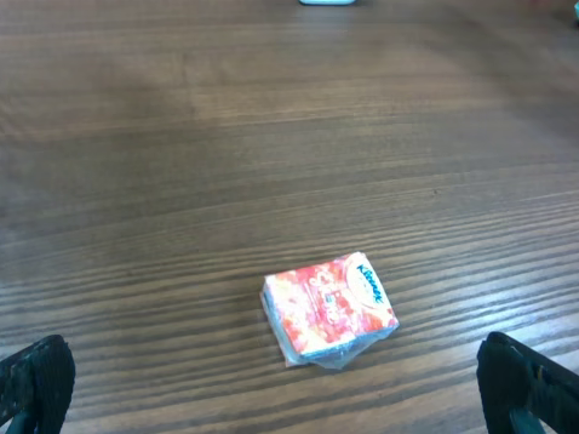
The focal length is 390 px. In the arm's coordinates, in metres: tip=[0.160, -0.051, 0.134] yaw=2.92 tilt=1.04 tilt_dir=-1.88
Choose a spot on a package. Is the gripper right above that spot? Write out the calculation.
Package: pixel (326, 302)
Where the gripper would land: (230, 421)
Error right in the image ≈ 0.051 m
Error up in the image ≈ 0.064 m
Image right, in the arm's axes = (cos(yaw), sin(yaw)) = (cos(2.92), sin(2.92)) = (-0.976, 0.220)
Image up, in the arm's axes = (-sin(yaw), cos(yaw)) = (-0.220, -0.976)
Move = error right · image right + error up · image up = 0.051 · (-0.976, 0.220) + 0.064 · (-0.220, -0.976) = (-0.064, -0.051) m
Goal = tip + move = (0.160, -0.051) + (-0.064, -0.051) = (0.096, -0.102) m
Length of the move = √((-0.064)² + (-0.051)²) = 0.082 m
Lined up (within 0.02 m)? 0.082 ≥ 0.02, so no
